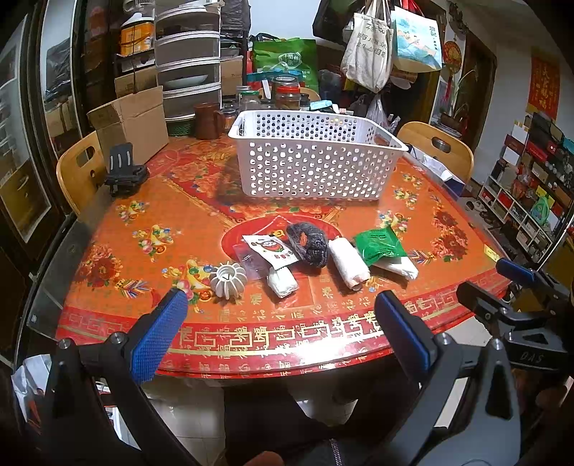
Q: Between the spot at pixel (x=141, y=249) and the spot at pixel (x=400, y=169), which is further from where the shot was taken?
A: The spot at pixel (x=400, y=169)
Q: For this image, determine the depth of the spot at pixel (x=218, y=132).
A: Around 25.3 in
Q: I'd like the distance from the camera to the spot at pixel (x=216, y=232).
A: Around 13.1 in
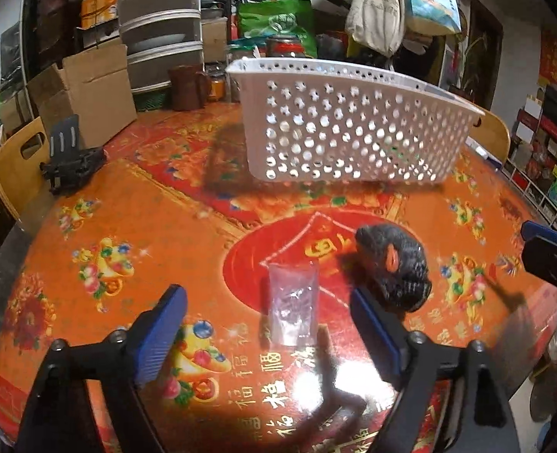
Q: Between the spot at pixel (x=223, y=399) and the spot at pixel (x=305, y=49), which is further from where the shot was taken?
A: The spot at pixel (x=305, y=49)
Q: For this image, determine the depth of the spot at pixel (x=260, y=230).
A: Around 8.2 in
Q: I'd like the distance from the camera to the spot at pixel (x=80, y=330).
A: Around 4.8 in
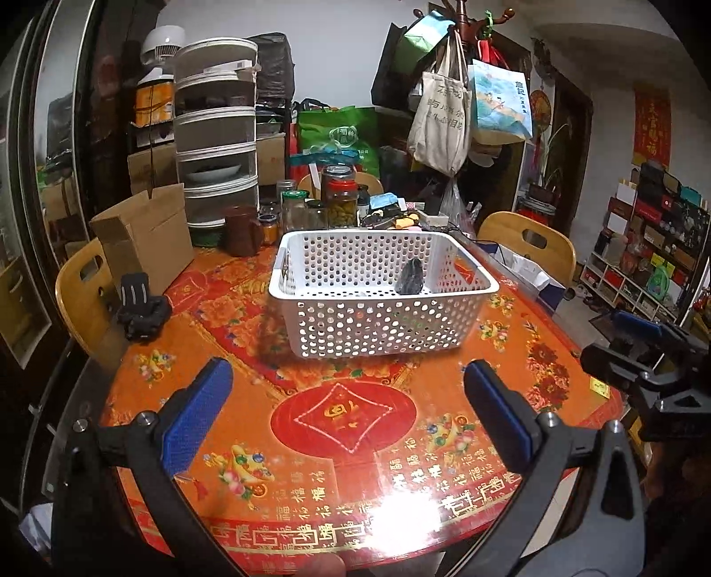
Q: Between the spot at pixel (x=533, y=374) and the spot at pixel (x=187, y=312), which is further from where the shot was taken?
A: The spot at pixel (x=187, y=312)
Q: For this image, determine the depth of the spot at pixel (x=272, y=433).
A: Around 10.9 in
Q: I'd like the distance from the camera to the spot at pixel (x=420, y=304).
A: Around 12.7 in
